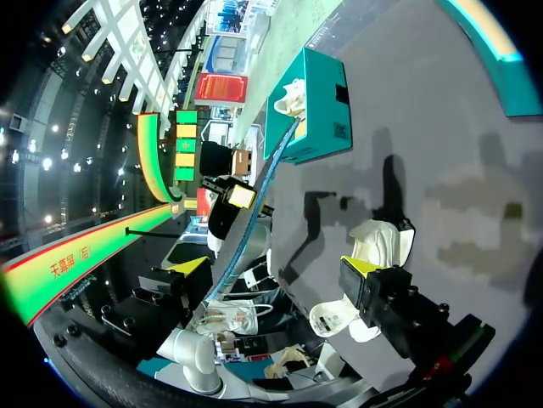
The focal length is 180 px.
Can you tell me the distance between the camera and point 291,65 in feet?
1.577

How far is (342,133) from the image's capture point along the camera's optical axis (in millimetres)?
418

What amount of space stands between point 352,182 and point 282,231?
0.530 meters

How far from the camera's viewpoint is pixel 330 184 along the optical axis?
1.726 ft

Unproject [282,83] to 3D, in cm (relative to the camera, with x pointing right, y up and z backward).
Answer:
(2.9, 42.8, -59.5)

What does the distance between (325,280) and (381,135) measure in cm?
44.7

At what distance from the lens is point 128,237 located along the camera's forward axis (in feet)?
17.450

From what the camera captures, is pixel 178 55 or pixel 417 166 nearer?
pixel 417 166

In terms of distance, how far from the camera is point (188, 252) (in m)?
5.307

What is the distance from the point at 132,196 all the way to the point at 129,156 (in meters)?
1.659

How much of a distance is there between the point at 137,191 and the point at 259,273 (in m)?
6.899

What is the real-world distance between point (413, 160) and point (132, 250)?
816.8cm

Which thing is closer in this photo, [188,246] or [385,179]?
[385,179]

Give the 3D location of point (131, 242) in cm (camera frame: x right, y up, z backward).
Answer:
(-587.6, -192.1, -540.6)

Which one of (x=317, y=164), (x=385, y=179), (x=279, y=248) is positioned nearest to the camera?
(x=385, y=179)

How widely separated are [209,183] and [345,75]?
48.9 cm

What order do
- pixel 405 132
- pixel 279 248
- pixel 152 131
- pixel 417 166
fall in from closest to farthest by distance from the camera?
1. pixel 417 166
2. pixel 405 132
3. pixel 279 248
4. pixel 152 131

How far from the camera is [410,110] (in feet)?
0.820

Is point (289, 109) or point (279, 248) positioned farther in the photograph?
point (279, 248)

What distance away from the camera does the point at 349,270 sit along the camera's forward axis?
9.3 cm

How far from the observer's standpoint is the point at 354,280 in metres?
0.085

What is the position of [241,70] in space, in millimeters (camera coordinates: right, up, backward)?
(-1397, 5124, -6046)

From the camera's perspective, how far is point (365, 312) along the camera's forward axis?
0.069m
